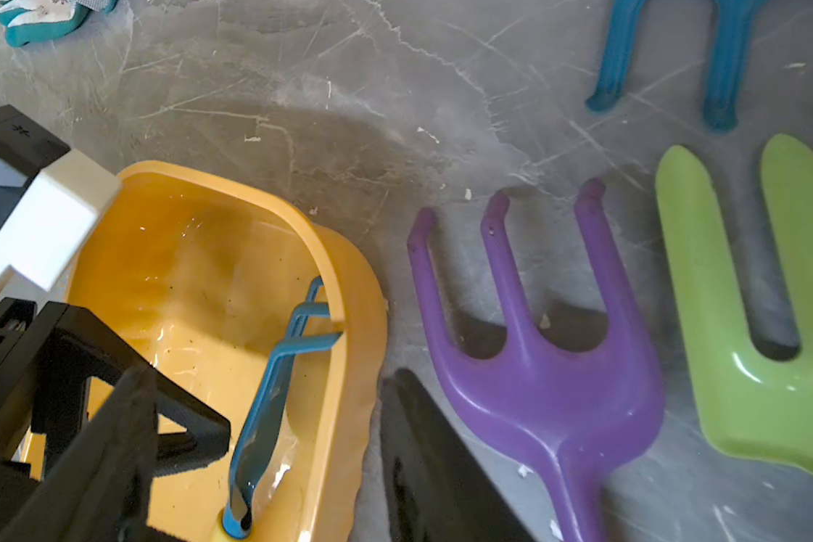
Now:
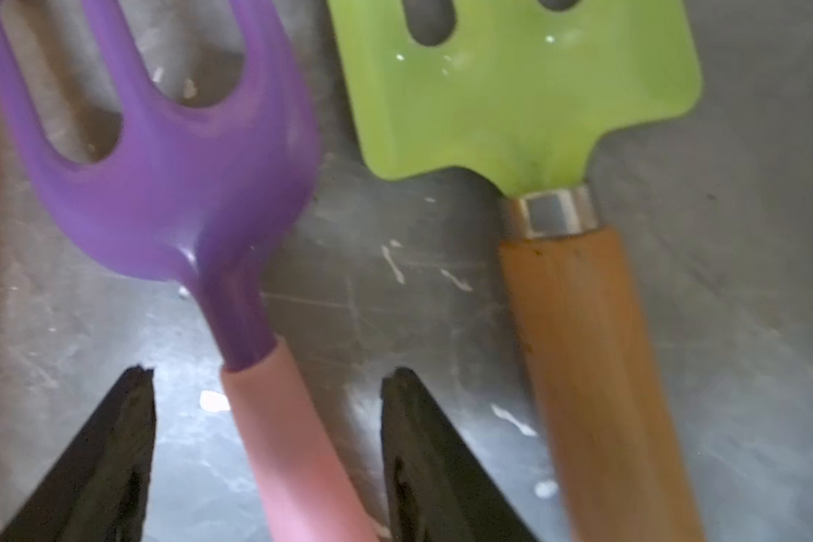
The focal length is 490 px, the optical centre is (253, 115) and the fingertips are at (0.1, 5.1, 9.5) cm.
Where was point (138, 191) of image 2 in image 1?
[516, 392]
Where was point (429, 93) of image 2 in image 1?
[771, 397]
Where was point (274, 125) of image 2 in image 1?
[630, 384]
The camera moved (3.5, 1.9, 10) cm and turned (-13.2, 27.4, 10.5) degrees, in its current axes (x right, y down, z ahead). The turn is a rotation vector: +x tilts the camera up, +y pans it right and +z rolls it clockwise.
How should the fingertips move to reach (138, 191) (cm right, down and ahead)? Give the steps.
In image 1: (516, 392)
Lens distortion: small
Corrected for the turn = (516, 392) rotated by (13.2, -27.4, -10.5) degrees = (277, 211)
Parallax in x = 277 - 138 = 139 px
Pixels from centre = 277 - 253 = 24 px
Depth = (focal length * move right - pixels from centre * move ahead) / parallax = (490 * 3.5 - 24 * 10) / 139 = (1715 - 240) / 139 = 1475 / 139 = 10.6 cm
Right of the camera = (x - centre x) * depth / focal length = (138 - 253) * 10.6 / 490 = -2.5 cm
Down from the camera = (y - centre y) * depth / focal length = (191 - 115) * 10.6 / 490 = 1.6 cm
From the fingertips = (right, down, depth) - fingertips = (-2.5, 1.6, 10.6) - (0.1, 5.1, 9.5) = (-2.6, -3.5, 1.1) cm
Between the fingers? no
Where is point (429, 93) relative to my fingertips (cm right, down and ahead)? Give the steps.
In image 1: (771, 397)
Lens distortion: small, but non-square pixels can throw off triangulation
Depth ≈ 11.4 cm
Right of the camera = (x - centre x) * depth / focal length = (429 - 253) * 11.4 / 490 = 4.1 cm
Down from the camera = (y - centre y) * depth / focal length = (93 - 115) * 11.4 / 490 = -0.5 cm
From the fingertips = (right, down, depth) - fingertips = (4.1, -0.5, 11.4) - (0.1, 5.1, 9.5) = (4.0, -5.6, 1.9) cm
Between the fingers? no
